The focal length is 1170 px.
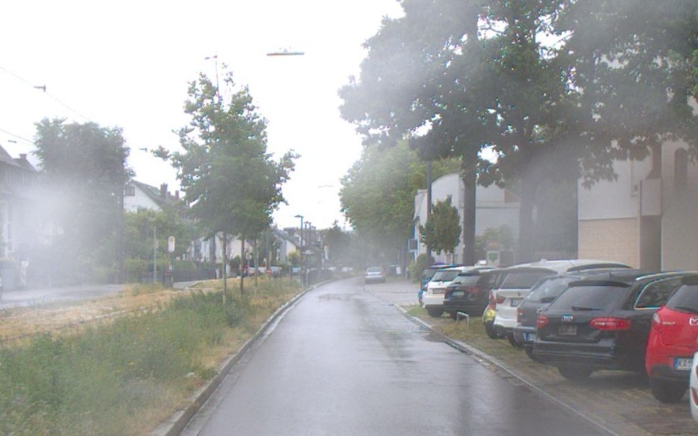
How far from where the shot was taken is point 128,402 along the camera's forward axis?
35.3 ft

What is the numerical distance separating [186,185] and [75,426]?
20140 millimetres

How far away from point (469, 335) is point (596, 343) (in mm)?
11609

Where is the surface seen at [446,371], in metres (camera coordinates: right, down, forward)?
(1.47, 2.22, 17.65)

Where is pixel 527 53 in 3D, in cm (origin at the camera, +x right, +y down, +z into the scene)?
(391, -344, 2592)

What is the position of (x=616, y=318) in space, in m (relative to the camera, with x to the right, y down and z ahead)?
(3.38, 1.22, 14.81)

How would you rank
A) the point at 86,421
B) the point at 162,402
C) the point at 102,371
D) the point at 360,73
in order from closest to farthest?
the point at 86,421 < the point at 102,371 < the point at 162,402 < the point at 360,73

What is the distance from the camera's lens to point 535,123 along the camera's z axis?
2936 centimetres

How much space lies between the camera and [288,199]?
119ft

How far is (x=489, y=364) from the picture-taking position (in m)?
19.0

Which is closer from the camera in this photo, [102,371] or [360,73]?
[102,371]

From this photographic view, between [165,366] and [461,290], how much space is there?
832 inches

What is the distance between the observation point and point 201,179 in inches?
1179

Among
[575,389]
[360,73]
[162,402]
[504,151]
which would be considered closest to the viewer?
[162,402]

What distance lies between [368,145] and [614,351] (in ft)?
46.3

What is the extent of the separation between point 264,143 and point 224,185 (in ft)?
22.1

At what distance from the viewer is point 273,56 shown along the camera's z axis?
40.9 meters

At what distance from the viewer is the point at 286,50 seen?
40.8 meters

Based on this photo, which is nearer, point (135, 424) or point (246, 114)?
point (135, 424)

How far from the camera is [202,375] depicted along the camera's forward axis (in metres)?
14.4

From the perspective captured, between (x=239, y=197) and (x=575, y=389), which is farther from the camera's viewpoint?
(x=239, y=197)

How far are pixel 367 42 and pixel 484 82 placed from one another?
5325 mm

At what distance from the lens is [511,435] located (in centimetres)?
1130
